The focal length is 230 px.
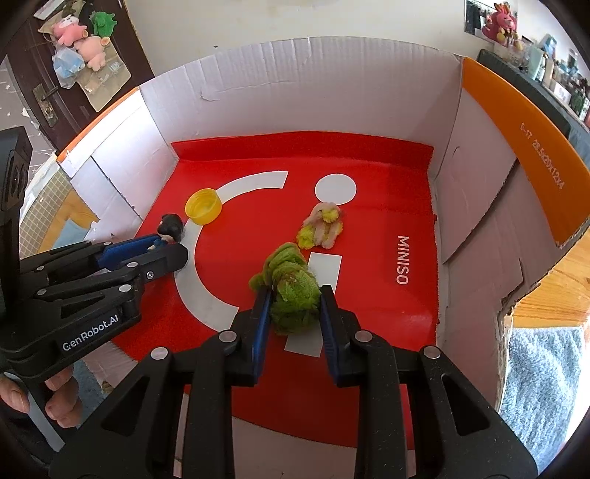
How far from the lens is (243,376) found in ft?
0.200

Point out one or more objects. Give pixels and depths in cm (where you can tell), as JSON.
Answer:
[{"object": "green fuzzy toy", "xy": [293, 291], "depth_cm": 10.3}, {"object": "dark door", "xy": [37, 92]}]

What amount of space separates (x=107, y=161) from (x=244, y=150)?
0.431 feet

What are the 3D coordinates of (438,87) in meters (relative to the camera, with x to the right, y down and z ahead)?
(0.096, -0.098, 0.103)

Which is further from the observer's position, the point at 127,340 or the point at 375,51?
the point at 127,340

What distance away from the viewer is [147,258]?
0.122 m

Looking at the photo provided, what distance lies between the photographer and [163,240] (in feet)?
0.512

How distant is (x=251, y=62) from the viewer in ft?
0.433

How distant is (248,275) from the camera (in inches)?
5.69

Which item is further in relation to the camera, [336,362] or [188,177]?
[188,177]

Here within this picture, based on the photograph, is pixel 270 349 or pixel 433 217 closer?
pixel 270 349

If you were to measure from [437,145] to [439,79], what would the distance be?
55 millimetres

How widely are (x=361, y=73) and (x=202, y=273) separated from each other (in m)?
0.178

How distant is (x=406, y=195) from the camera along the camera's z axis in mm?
155

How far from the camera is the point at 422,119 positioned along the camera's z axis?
12.9 cm

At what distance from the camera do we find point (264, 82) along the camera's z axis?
0.144 m

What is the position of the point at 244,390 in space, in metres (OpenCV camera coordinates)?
(-0.027, 0.085, 0.102)

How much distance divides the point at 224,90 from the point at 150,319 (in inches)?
7.41
